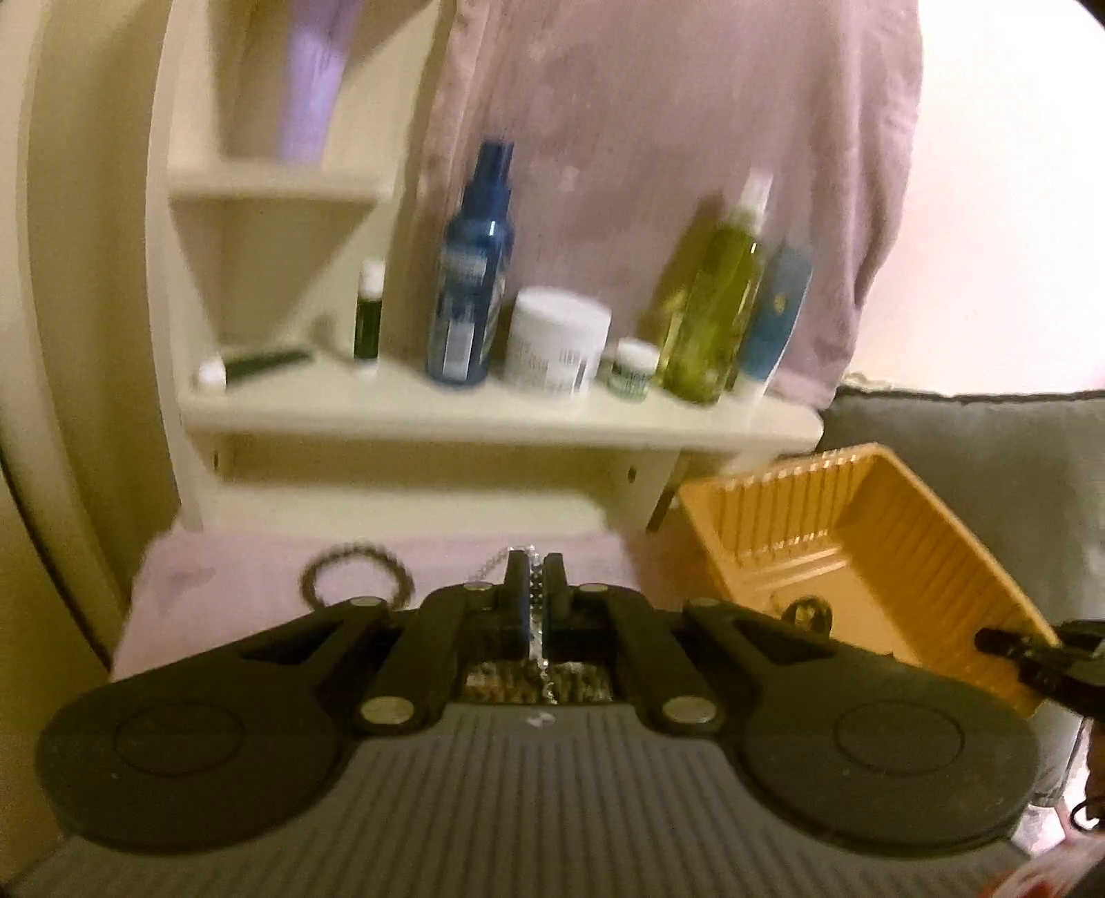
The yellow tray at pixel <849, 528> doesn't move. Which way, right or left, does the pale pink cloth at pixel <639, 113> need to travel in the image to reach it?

Right

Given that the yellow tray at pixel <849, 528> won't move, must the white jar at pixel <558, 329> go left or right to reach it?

Right

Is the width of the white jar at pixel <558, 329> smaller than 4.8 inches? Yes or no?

Yes

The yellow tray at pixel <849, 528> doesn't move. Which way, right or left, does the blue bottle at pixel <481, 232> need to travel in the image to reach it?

Right

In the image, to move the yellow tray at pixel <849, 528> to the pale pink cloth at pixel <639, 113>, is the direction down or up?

Up

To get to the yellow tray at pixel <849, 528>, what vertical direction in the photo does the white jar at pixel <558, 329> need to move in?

Down

